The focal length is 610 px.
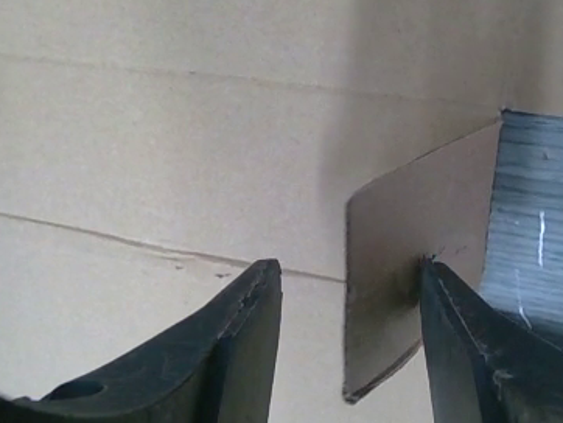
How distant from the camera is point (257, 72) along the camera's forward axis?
17.1 cm

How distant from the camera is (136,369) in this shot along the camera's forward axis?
0.087m

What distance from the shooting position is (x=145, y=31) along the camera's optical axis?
0.180 metres

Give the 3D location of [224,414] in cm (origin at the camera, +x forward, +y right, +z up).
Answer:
(8.9, -0.8, -2.9)

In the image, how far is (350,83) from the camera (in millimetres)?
161

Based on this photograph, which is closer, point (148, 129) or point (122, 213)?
point (148, 129)

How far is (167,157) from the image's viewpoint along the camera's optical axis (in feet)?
0.648

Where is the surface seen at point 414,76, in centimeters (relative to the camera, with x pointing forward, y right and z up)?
(15.4, 3.4, 3.5)

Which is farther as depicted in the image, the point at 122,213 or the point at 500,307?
the point at 122,213

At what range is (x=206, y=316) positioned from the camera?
109mm

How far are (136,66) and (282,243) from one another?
0.227ft

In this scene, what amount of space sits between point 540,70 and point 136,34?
11.3 centimetres

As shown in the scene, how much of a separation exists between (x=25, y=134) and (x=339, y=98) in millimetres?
115

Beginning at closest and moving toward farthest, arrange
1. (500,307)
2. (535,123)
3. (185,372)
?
1. (185,372)
2. (535,123)
3. (500,307)

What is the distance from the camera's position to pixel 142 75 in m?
0.187

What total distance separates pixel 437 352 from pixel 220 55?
0.340ft

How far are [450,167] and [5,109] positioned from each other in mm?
154

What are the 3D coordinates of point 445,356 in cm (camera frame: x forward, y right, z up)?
(10.2, 2.8, -2.5)

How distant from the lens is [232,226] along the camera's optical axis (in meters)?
0.200

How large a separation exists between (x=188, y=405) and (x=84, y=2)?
14.7cm

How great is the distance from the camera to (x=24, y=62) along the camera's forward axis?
204 mm

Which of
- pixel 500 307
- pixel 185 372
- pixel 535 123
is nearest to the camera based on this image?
pixel 185 372

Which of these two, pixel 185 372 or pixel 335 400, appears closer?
pixel 185 372
